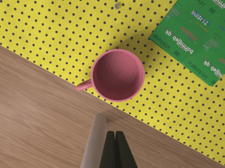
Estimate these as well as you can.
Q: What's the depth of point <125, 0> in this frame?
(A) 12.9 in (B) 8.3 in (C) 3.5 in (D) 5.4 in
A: (A) 12.9 in
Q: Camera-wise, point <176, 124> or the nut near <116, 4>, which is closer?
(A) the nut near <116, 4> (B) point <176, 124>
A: (A) the nut near <116, 4>
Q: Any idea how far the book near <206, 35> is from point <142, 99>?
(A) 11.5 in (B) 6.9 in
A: (B) 6.9 in
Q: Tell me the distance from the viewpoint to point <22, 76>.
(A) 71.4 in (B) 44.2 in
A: (B) 44.2 in
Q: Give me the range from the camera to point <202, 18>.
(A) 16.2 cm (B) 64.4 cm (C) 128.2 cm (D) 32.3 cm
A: (D) 32.3 cm
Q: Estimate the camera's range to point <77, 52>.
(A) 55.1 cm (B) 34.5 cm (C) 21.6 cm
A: (B) 34.5 cm
